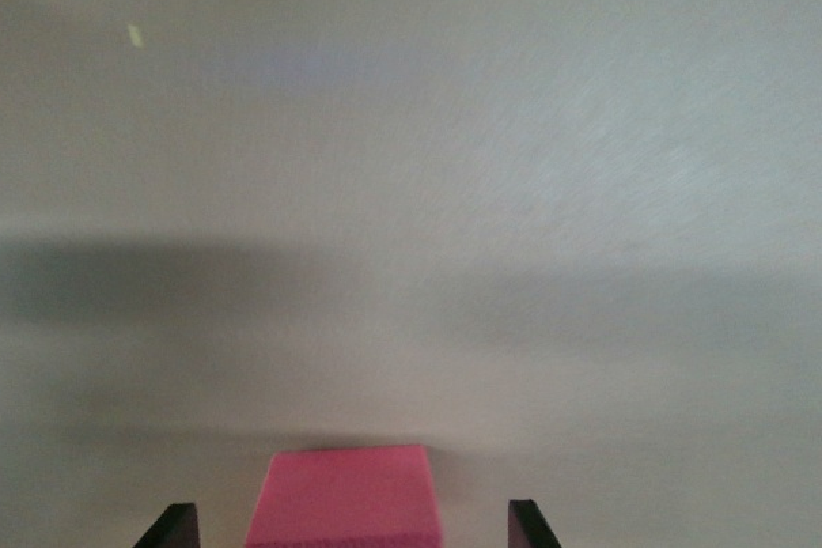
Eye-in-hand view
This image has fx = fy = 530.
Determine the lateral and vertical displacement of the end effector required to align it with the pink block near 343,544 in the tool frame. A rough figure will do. Left: 3 millimetres; down: 6 millimetres.
